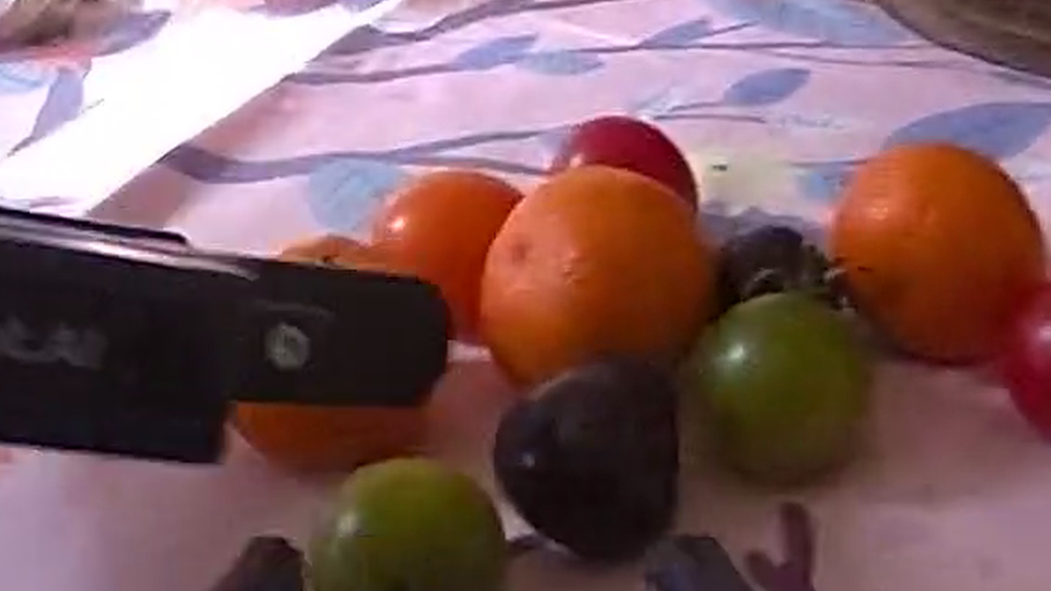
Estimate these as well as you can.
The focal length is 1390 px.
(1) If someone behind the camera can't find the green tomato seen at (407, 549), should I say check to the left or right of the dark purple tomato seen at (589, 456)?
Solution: Left
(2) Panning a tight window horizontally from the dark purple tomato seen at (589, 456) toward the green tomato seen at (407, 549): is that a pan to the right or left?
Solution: Left
